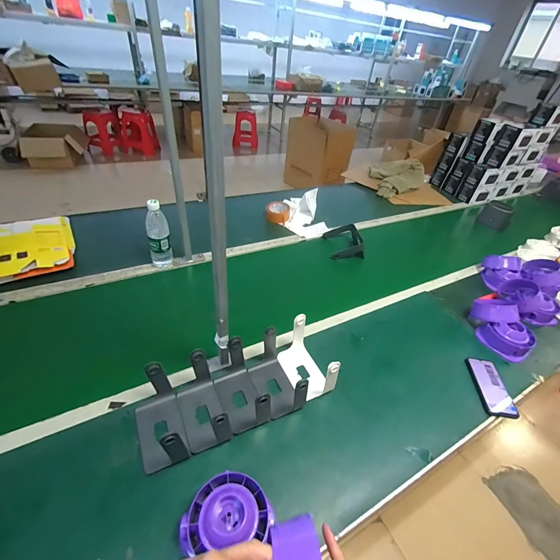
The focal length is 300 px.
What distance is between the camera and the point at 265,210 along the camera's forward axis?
1378 mm

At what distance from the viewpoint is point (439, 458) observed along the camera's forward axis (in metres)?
0.64

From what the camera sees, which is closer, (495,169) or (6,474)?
(6,474)

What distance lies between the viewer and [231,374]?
740 mm

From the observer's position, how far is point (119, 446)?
60.8cm

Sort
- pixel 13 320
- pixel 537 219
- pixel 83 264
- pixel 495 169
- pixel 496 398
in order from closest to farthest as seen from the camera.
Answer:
pixel 496 398
pixel 13 320
pixel 83 264
pixel 495 169
pixel 537 219

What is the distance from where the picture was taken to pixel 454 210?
6.194ft

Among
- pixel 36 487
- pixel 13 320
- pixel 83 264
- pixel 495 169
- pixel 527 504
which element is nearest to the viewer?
pixel 36 487

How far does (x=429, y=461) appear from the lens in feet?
2.08

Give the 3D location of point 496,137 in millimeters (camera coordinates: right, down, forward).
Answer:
(1241, -815, 1699)

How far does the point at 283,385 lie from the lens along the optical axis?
2.403 feet

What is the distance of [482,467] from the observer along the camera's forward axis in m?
1.40

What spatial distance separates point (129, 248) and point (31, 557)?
100.8cm

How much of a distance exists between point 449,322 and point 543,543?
3.531ft

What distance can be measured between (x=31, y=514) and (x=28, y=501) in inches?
1.07

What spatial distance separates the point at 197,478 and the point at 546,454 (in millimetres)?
1862

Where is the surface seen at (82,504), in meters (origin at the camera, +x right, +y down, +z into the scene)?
(-0.351, 0.398, 0.537)

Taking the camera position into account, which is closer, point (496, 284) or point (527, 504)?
point (496, 284)

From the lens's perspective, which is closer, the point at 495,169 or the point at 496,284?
the point at 496,284

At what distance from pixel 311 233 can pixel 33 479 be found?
3.740 ft

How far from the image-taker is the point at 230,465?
60.1cm

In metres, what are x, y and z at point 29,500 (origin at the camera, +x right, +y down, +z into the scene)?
(-0.444, 0.390, 0.538)

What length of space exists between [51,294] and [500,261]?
160.5cm
